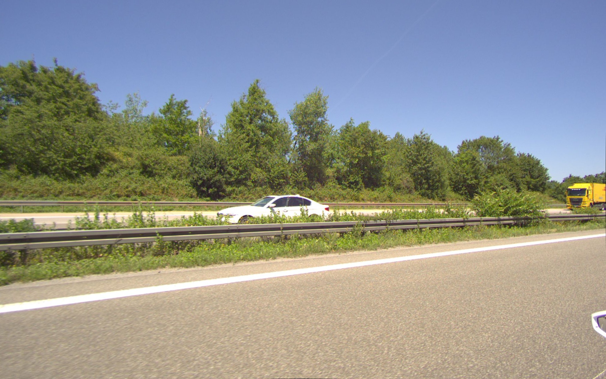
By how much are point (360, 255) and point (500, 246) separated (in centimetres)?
469

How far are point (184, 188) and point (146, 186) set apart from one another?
312 cm

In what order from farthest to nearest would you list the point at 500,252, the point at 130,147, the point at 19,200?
1. the point at 130,147
2. the point at 19,200
3. the point at 500,252

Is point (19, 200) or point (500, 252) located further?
point (19, 200)

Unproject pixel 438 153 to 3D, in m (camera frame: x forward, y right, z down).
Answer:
(54.84, 23.45, -6.44)

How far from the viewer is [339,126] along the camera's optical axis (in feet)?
152

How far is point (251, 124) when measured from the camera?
33.4m

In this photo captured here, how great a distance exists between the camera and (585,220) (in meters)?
17.4

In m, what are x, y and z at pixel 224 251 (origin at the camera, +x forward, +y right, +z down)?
(6.85, -1.78, 1.27)

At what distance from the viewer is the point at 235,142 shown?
3166 cm

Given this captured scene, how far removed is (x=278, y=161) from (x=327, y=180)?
7362mm

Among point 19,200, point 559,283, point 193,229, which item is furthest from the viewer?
point 19,200

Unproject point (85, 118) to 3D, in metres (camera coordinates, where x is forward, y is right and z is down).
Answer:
(26.01, -18.43, -5.89)

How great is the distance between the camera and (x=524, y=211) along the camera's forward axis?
14602mm

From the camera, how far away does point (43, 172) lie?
2462cm

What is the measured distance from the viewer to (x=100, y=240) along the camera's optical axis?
6.32 meters

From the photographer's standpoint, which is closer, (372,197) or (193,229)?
(193,229)

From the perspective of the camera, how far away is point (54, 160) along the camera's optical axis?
2386 centimetres

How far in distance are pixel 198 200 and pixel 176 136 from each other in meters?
12.5

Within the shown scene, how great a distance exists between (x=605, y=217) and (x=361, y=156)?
24.5 m

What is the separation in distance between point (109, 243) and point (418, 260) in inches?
272

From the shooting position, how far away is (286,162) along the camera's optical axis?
3406 centimetres

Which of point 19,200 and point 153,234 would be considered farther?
point 19,200
